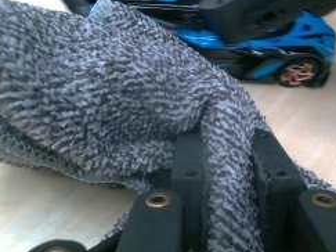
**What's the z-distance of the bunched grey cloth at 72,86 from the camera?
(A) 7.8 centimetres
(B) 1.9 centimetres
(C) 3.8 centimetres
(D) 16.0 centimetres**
(A) 7.8 centimetres

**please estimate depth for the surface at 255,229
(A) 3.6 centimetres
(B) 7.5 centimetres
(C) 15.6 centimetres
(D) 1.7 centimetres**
(B) 7.5 centimetres

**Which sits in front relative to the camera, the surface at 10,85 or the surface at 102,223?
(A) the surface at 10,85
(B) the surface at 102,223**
(A) the surface at 10,85

